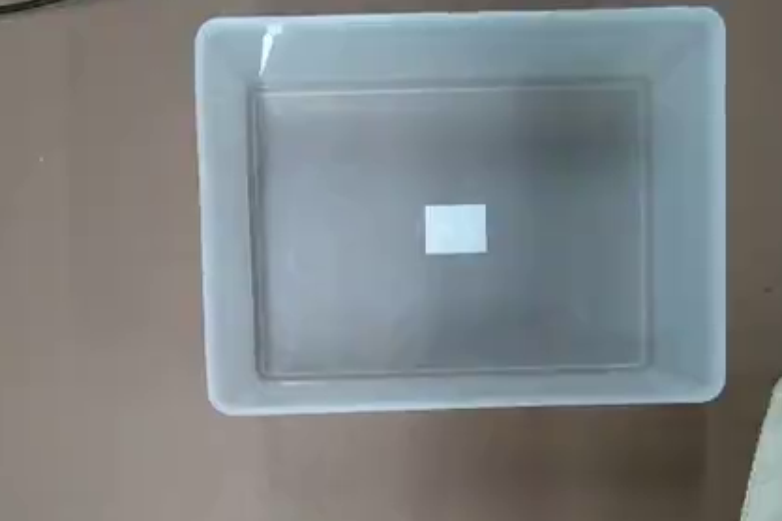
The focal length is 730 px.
The z-distance from the camera to the small white label near (x=456, y=227) is 548 millimeters.
Measured across, the small white label near (x=456, y=227) comes to 44 millimeters.
